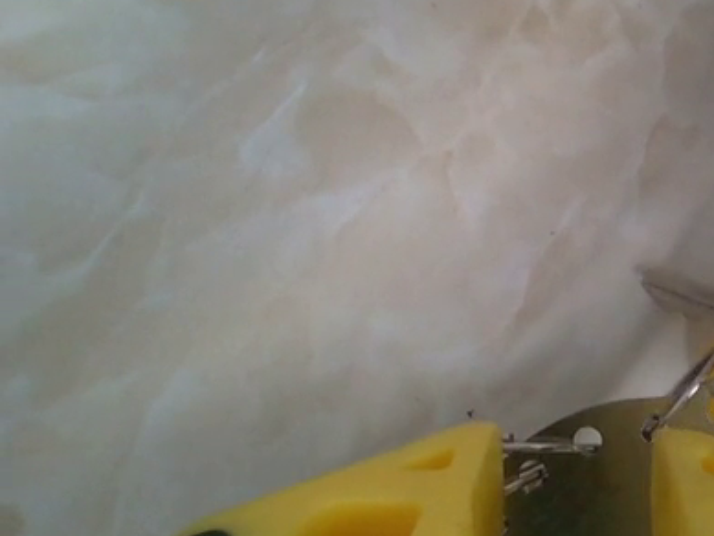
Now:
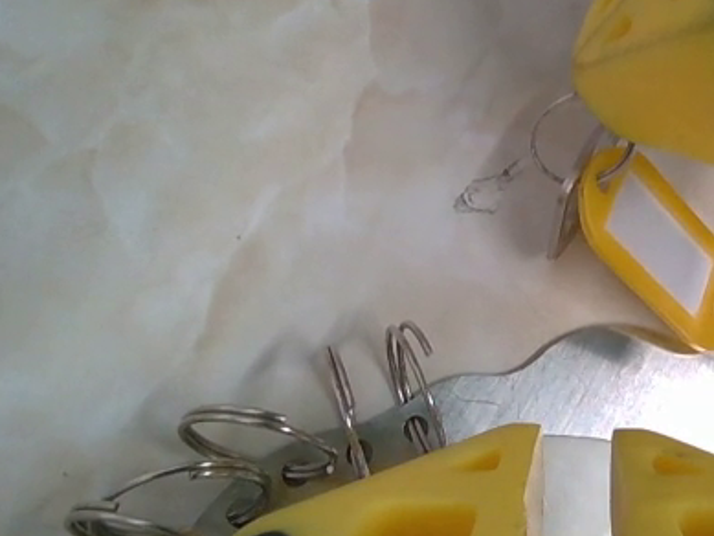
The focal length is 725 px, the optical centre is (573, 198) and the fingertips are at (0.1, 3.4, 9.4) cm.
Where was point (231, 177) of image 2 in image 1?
[549, 184]
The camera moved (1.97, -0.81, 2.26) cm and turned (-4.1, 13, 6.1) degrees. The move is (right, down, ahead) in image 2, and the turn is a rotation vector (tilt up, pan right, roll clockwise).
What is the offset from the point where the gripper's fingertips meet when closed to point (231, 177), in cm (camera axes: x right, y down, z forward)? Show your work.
Same point in image 1: (549, 184)
Lens distortion: small
Corrected for the turn = (549, 184) rotated by (4.1, -13, -6.1) degrees = (376, 142)
Parallax in x = 376 - 231 = 145 px
Pixels from centre = 376 - 573 = -197 px
Depth = (focal length × move right - pixels from centre × move ahead) / parallax = (725 × 1.97 - (-197) × 2.26) / 145 = (1428.25 - (-445.22)) / 145 = 1873.47 / 145 = 12.9 cm
Right of the camera = (x - centre x) × depth / focal length = (231 - 573) × 12.9 / 725 = -6.1 cm
Down from the camera = (y - centre y) × depth / focal length = (177 - 198) × 12.9 / 725 = -0.4 cm
From the fingertips = (right, down, depth) - fingertips = (-6.1, -0.4, 12.9) - (0.1, 3.4, 9.4) = (-6.2, -3.8, 3.5) cm
Would closing now pinch that exact spot? no
